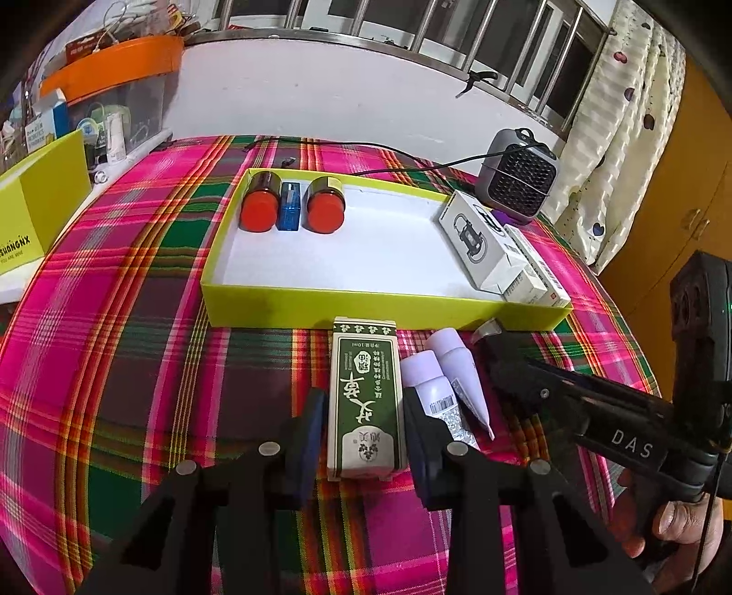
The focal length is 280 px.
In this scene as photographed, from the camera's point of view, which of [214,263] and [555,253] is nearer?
[214,263]

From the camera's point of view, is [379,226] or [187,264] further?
[379,226]

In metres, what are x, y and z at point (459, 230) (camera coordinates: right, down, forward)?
(0.092, -0.086, 0.245)

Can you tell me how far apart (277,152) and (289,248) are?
0.240 m

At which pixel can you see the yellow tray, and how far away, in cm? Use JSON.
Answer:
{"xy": [375, 311], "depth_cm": 15.8}

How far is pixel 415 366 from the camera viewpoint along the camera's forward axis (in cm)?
13.7

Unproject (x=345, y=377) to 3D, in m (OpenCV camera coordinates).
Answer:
(-0.007, 0.023, 0.115)

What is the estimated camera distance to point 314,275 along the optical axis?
188mm

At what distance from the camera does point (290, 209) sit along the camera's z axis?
19.7cm

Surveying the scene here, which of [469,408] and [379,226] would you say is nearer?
[469,408]

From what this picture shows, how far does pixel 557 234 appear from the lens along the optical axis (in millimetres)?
434

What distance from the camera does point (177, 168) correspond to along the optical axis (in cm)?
26.4

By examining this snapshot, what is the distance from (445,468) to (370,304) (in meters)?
0.097

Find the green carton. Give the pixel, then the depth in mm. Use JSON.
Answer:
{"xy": [366, 403], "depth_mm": 108}

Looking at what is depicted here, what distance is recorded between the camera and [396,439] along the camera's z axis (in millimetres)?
102

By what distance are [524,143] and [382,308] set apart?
0.350 meters

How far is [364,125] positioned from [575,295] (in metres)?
0.553

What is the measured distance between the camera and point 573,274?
1.086ft

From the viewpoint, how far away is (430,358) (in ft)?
0.464
